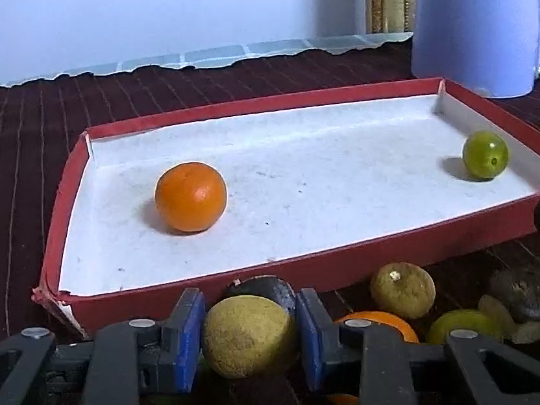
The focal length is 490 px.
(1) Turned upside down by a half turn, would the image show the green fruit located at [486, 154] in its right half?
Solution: no
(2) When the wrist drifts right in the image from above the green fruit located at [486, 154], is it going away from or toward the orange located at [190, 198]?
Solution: away from
